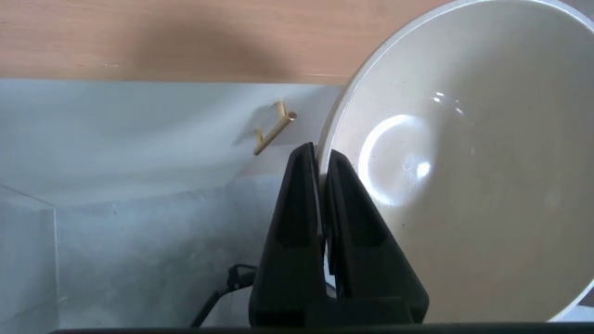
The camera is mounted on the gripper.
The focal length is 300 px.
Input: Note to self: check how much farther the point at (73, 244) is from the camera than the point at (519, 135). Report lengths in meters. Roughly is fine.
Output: That's about 0.59m.
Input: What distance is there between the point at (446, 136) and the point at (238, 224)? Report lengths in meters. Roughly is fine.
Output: 0.83m or so.
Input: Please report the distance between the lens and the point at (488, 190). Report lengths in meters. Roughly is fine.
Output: Roughly 0.18m.
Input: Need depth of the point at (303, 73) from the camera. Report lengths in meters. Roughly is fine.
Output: Somewhere near 0.24m.
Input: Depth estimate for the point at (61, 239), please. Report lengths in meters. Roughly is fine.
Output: The depth is 0.75m.
